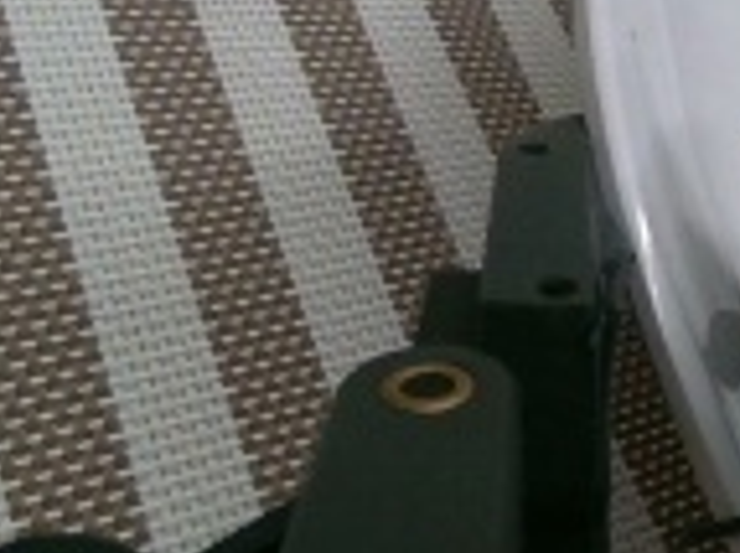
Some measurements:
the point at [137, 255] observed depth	0.131 meters
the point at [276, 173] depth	0.142 meters
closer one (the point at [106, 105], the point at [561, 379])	The point at [561, 379]
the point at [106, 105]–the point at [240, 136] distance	0.016 meters
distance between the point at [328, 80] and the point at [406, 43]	0.015 meters
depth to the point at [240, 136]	0.142 meters
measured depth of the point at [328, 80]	0.151 meters
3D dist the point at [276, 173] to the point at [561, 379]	0.073 meters
